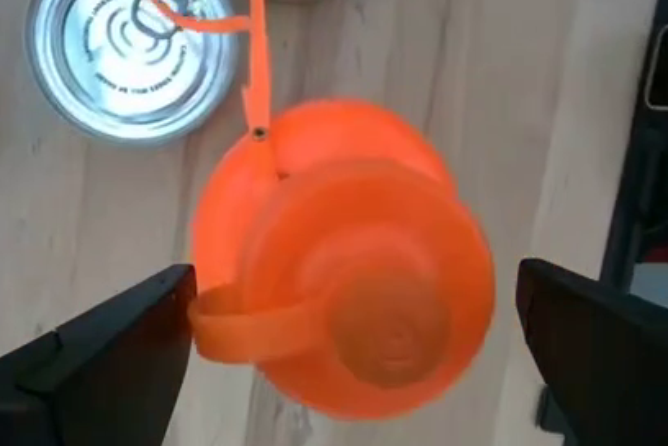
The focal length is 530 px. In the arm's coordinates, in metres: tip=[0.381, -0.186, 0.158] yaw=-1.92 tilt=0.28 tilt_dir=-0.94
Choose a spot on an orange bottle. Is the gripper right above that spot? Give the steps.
Orange bottle: at (341, 276)
Where the gripper would land: (354, 277)
Error right in the picture ≈ -0.008 m
Error up in the picture ≈ 0.009 m
Picture right, in the arm's axes = (cos(yaw), sin(yaw)) = (cos(-1.92), sin(-1.92)) = (-0.342, -0.940)
Picture up, in the arm's axes = (-sin(yaw), cos(yaw)) = (0.940, -0.342)
Move = error right · picture right + error up · picture up = -0.008 · (-0.342, -0.940) + 0.009 · (0.940, -0.342) = (0.011, 0.004) m
Goal = tip + move = (0.381, -0.186) + (0.011, 0.004) = (0.392, -0.182) m
Length of the move = √(0.011² + 0.004²) = 0.012 m
Lined up (within 0.02 m)? 0.012 < 0.02, so yes
